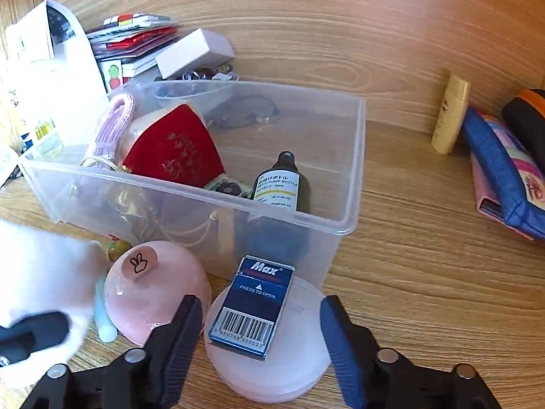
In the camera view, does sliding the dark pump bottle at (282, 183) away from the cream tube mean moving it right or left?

left

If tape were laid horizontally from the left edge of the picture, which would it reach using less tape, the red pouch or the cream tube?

the red pouch

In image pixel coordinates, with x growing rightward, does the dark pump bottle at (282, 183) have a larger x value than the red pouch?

yes

